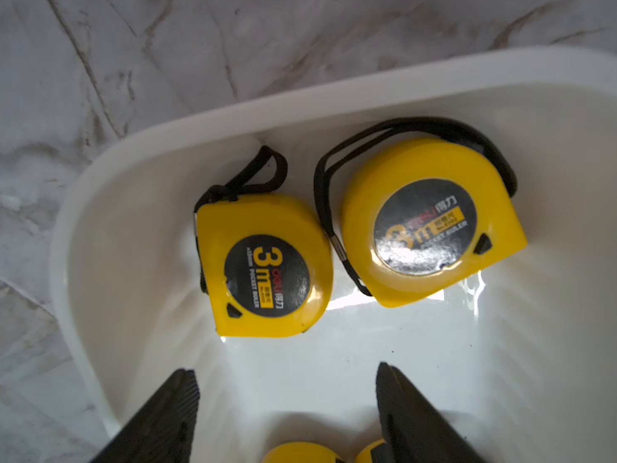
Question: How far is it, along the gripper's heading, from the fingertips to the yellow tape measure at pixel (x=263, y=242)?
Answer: 30 mm

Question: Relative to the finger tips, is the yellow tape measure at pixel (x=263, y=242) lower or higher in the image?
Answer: higher

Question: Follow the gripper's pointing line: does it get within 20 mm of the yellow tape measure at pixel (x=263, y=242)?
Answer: no

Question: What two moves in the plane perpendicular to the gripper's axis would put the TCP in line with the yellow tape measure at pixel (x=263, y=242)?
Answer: left by 9 mm, then up by 33 mm

